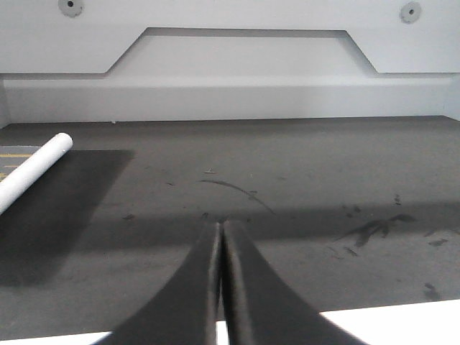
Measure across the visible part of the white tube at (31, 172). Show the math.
Real span ~ 3.2 cm
Edge pixels: (23, 163), (37, 178)
Span in pixels = sqrt((37 - 23)**2 + (178 - 163)**2) = 21 px
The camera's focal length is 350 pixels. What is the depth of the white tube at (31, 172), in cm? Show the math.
Depth = focal length * real span / span in pixels = 350 * 3.2 / 21 = 53.3 cm
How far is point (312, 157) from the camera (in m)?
0.722
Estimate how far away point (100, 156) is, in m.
0.715
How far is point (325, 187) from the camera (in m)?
0.589
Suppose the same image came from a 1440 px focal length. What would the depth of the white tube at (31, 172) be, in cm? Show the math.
Depth = focal length * real span / span in pixels = 1440 * 3.2 / 21 = 219.4 cm
